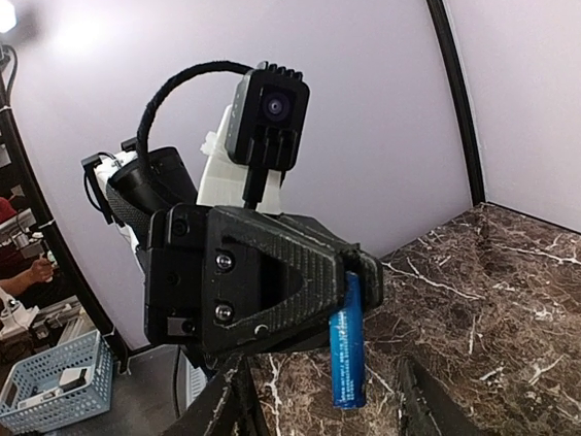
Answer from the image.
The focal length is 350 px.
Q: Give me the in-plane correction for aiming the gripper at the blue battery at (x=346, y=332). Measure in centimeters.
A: 0.8 right and 0.5 up
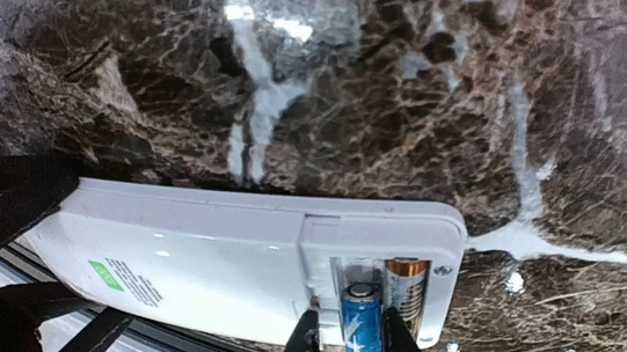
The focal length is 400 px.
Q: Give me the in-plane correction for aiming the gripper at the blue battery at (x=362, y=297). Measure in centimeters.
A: 0.2 right and 1.4 up
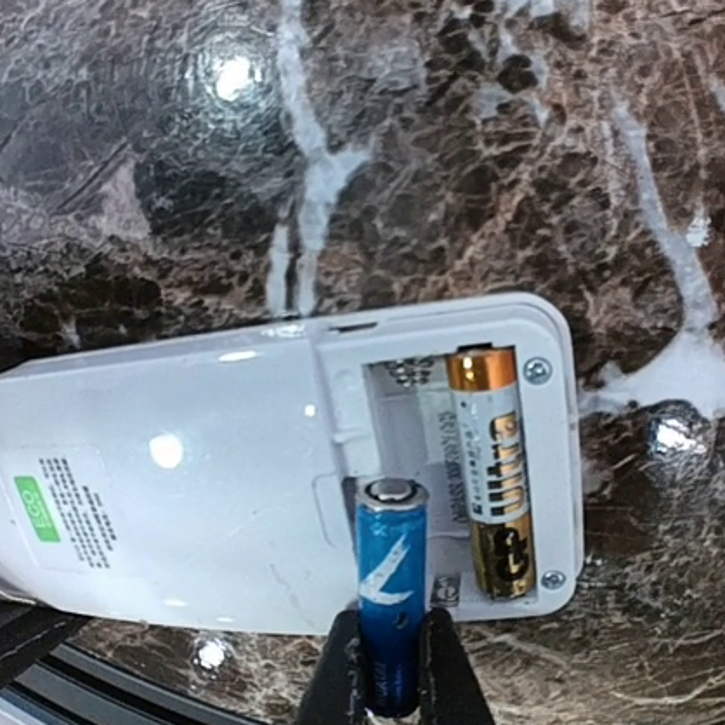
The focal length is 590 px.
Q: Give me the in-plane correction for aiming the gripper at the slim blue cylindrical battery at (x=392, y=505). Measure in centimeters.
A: 0.0 right and 3.3 up
